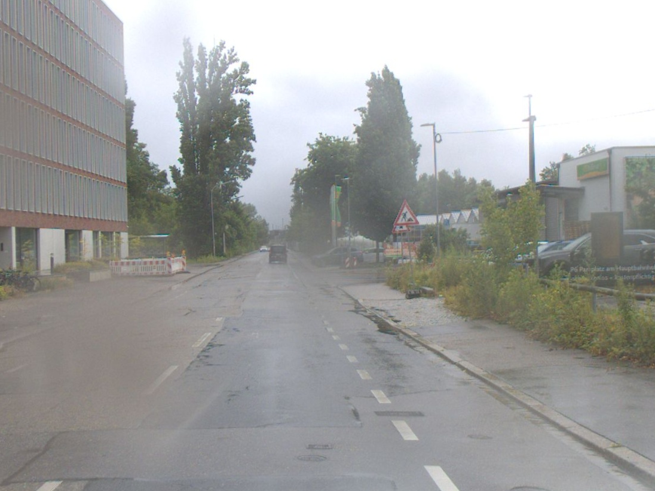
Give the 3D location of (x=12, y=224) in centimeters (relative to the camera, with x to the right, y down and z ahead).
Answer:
(-1824, -113, 5538)

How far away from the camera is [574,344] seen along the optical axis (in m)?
15.0

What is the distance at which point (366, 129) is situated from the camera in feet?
244

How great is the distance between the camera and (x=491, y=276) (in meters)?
21.7

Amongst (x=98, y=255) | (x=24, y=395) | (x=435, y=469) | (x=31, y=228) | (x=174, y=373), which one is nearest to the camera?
(x=435, y=469)

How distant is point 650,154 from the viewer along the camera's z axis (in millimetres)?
73224

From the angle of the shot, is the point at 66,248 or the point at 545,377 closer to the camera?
the point at 545,377

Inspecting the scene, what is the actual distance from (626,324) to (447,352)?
120 inches

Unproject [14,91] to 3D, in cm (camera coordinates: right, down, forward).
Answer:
(-1836, -861, 5615)

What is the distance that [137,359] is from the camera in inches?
603

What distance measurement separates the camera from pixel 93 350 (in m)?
17.0

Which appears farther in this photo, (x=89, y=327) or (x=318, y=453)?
(x=89, y=327)

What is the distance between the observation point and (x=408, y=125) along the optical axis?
7392 cm

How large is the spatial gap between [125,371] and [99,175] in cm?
6583

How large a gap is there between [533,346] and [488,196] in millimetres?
8249

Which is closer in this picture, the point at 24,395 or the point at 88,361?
the point at 24,395

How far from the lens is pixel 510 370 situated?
13235mm

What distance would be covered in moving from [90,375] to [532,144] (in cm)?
1466

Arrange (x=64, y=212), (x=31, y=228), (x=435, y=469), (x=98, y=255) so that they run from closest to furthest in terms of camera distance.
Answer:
(x=435, y=469), (x=31, y=228), (x=64, y=212), (x=98, y=255)

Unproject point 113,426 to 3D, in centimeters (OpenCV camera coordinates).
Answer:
(-199, 161, 891)

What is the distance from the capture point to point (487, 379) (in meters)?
12.2

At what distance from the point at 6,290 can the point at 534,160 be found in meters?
22.5

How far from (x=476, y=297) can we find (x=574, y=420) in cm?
1347
